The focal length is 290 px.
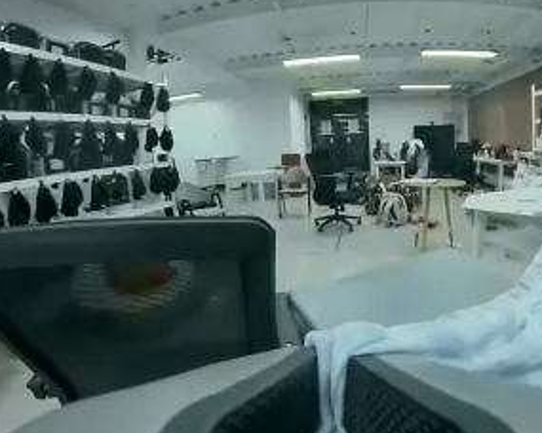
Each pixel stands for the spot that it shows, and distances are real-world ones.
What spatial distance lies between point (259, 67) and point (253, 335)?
4.904m

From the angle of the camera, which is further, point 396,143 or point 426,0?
point 396,143

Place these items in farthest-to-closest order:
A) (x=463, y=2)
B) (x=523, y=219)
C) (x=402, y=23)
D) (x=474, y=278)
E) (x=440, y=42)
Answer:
1. (x=440, y=42)
2. (x=402, y=23)
3. (x=463, y=2)
4. (x=523, y=219)
5. (x=474, y=278)

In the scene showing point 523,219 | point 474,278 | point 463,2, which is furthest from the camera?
point 463,2

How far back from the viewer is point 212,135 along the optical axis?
4.976m

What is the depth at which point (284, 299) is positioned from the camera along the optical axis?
767 millimetres

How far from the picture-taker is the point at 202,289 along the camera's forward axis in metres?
0.338

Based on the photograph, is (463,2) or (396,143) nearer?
(463,2)

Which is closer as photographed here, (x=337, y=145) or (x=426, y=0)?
(x=426, y=0)

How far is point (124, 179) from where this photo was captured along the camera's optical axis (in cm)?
252.2

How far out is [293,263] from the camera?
2803 millimetres

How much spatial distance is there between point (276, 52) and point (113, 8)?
102.29 inches

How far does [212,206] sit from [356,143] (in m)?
2.805

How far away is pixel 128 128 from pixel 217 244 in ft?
8.933

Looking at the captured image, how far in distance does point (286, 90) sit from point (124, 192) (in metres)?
3.065

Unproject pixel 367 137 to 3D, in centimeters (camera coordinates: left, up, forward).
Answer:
(-167.0, 139.6, 469.4)

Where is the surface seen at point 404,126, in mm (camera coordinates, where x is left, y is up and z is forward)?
(-2312, 1614, 4535)

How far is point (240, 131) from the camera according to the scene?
15.862 ft

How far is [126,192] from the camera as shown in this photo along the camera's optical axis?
2.558m

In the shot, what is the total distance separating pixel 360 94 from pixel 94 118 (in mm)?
4022

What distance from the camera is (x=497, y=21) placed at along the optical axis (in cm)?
274.4

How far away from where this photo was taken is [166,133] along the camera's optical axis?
118.72 inches

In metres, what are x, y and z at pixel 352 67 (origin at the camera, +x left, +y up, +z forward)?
(-1.303, 2.533, 4.322)
